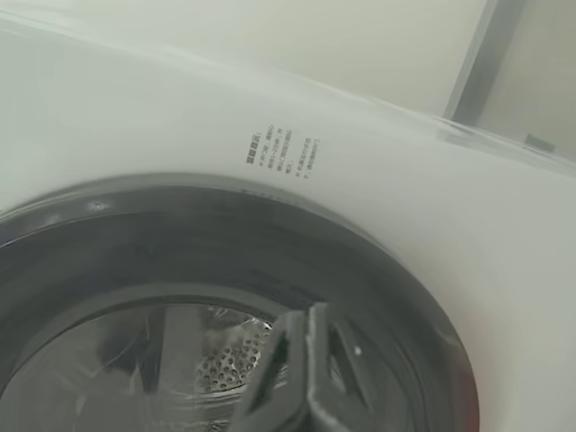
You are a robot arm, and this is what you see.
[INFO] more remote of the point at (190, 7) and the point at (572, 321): point at (190, 7)
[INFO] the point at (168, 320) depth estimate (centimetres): 45.9
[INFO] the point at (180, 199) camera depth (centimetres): 34.5
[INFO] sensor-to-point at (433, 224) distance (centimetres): 42.4
